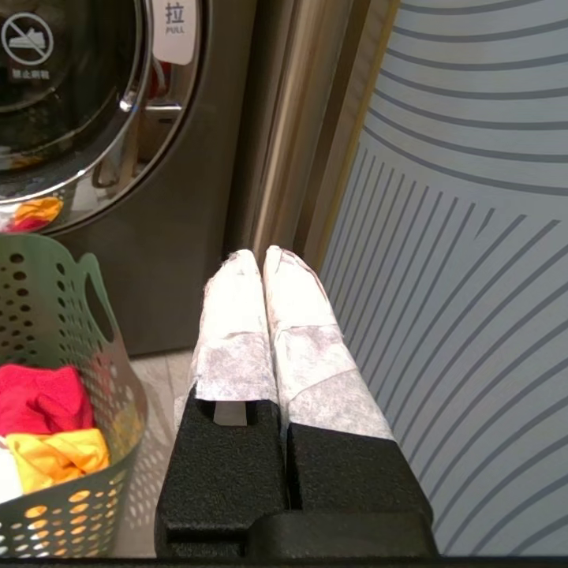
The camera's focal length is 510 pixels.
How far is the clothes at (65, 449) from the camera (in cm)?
65.9
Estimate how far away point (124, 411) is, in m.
0.587
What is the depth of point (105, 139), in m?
0.648
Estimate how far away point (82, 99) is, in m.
0.618
